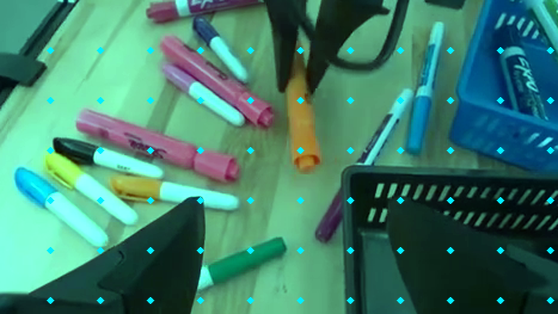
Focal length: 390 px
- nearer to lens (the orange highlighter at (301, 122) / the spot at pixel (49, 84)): the orange highlighter at (301, 122)
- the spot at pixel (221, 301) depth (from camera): 8.7 inches
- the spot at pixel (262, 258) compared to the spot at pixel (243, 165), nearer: the spot at pixel (262, 258)
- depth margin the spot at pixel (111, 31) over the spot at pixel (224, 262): 4.6 inches
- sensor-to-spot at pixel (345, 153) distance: 10.7 inches
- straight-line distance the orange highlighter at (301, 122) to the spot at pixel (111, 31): 8.2 inches
